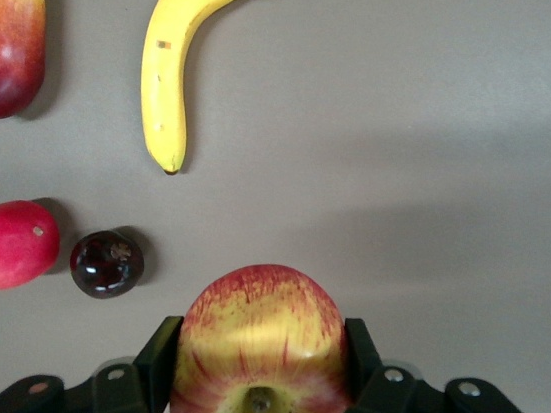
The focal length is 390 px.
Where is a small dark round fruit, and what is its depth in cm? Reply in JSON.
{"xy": [107, 263], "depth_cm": 32.7}
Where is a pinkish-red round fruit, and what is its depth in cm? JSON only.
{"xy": [5, 244], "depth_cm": 31.3}
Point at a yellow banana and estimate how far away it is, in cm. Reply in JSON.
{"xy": [173, 55], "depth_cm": 31.3}
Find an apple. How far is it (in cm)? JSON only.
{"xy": [257, 341], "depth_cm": 12.1}
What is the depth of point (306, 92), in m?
0.35
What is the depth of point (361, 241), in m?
0.37
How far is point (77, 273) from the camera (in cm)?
32.7
